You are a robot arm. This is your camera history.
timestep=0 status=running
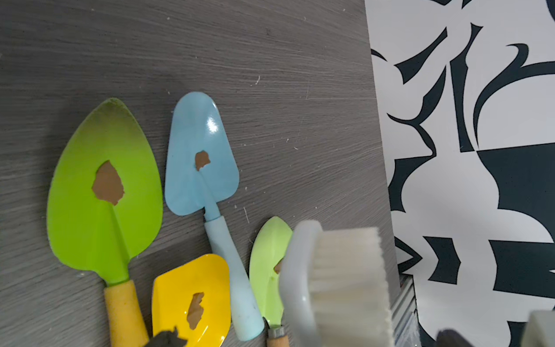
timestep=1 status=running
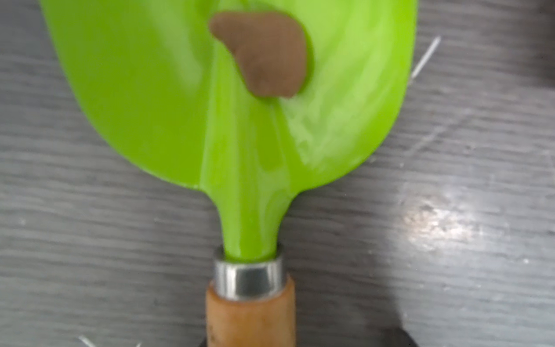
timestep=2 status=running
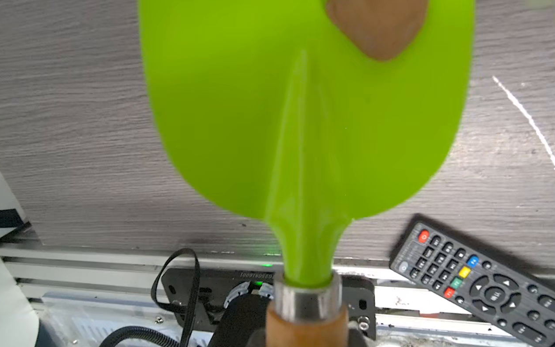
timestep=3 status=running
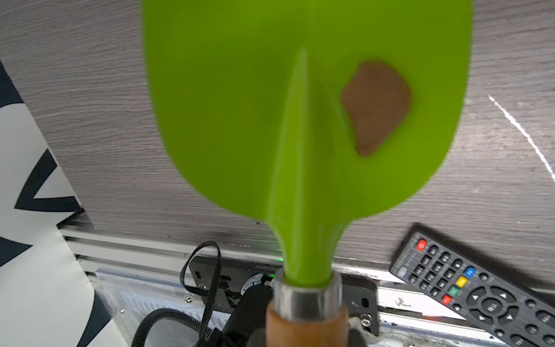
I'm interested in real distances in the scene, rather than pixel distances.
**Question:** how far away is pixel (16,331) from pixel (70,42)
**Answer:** approx. 33.1cm

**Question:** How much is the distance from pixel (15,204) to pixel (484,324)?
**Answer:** approx. 48.4cm

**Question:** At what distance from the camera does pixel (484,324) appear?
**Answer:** approx. 19.8cm

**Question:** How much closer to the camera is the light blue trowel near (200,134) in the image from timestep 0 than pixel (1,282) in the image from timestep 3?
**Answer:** 10.9cm

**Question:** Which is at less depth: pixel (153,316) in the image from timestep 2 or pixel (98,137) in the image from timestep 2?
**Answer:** pixel (98,137) in the image from timestep 2

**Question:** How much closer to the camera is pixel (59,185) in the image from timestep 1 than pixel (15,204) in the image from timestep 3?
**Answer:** 28.6cm

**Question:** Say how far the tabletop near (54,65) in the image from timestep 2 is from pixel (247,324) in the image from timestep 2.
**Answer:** approx. 22.9cm

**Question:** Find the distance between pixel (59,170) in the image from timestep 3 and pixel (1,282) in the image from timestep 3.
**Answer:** approx. 13.0cm

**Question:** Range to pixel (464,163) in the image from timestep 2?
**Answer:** approx. 17.5cm

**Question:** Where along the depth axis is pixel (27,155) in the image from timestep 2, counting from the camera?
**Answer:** approx. 27.3cm

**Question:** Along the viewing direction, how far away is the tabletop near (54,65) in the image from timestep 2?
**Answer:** approx. 22.7cm

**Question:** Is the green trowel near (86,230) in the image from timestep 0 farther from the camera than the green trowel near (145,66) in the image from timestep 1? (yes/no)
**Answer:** yes

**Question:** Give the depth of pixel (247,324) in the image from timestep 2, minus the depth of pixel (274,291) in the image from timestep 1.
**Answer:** 16.3cm

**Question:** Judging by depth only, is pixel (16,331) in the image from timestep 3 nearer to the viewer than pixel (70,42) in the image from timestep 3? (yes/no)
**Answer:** no

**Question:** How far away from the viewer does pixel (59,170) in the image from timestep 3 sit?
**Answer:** approx. 40.1cm

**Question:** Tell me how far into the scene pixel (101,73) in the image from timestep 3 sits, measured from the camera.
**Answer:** approx. 25.5cm

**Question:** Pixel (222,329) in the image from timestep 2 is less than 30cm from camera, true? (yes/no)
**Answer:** yes

